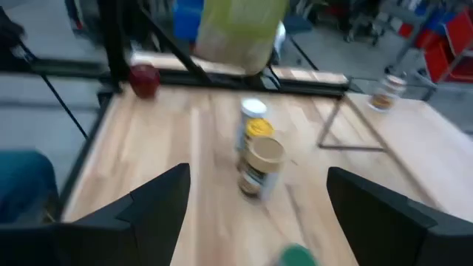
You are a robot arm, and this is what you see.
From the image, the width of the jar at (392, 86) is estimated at 37 mm.
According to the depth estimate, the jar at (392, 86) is 416 mm from the camera.
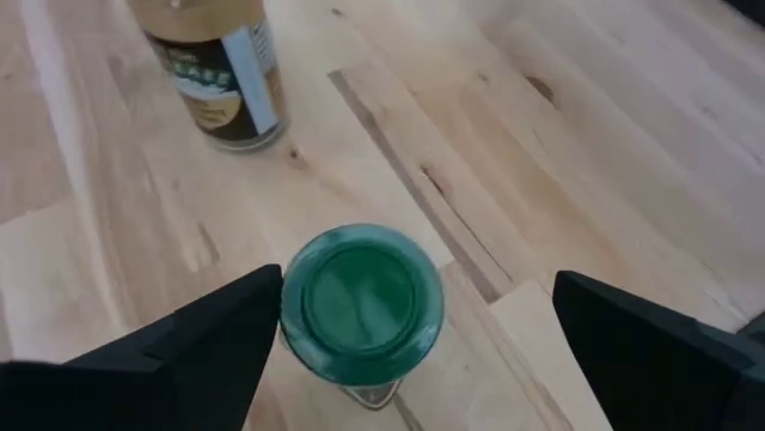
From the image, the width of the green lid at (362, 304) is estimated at 44 mm.
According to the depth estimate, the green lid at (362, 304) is 104 mm from the camera.
